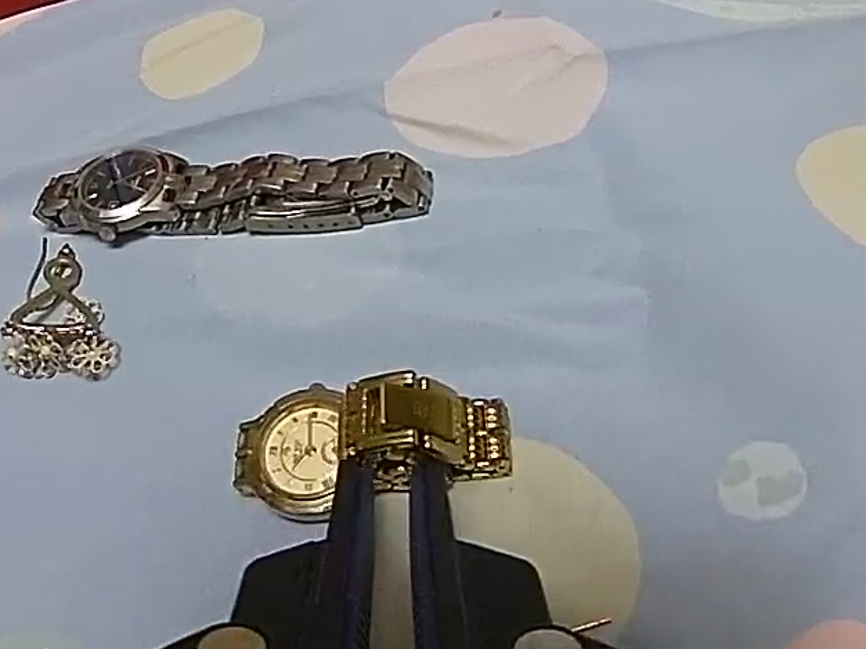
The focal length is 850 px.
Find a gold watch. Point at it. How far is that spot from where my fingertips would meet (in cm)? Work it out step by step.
Where the fingertips would meet: pixel (396, 496), depth ≈ 12.9 cm
Gold watch: pixel (376, 440), depth ≈ 13.0 cm
Ahead = object depth − fingertip depth = 13.0 − 12.9 = 0.1 cm
Right of the fingertips ≈ -0.3 cm
Down from the fingertips ≈ -0.9 cm
Distance = √(ahead² + right² + down²) = √(0.1² + (-0.3)² + (-0.9)²) = 1.0 cm
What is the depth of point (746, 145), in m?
0.160
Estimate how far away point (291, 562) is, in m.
0.099
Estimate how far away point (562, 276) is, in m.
0.151
